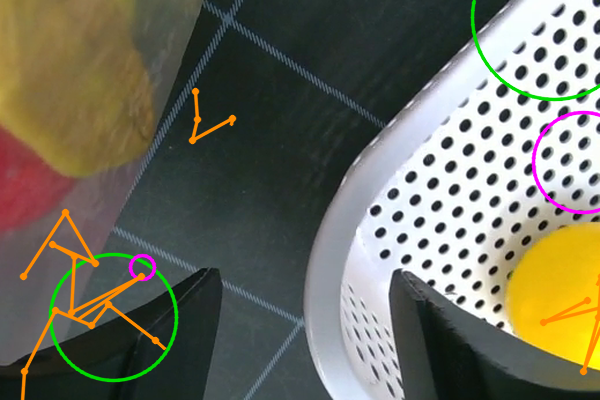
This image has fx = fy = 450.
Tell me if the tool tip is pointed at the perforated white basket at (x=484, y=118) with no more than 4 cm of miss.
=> Nope
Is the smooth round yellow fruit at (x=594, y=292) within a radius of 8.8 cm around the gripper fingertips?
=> Nope
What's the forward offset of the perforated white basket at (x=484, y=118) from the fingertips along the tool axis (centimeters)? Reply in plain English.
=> The approach-axis offset between the TCP and the perforated white basket at (x=484, y=118) is 9.8 cm.
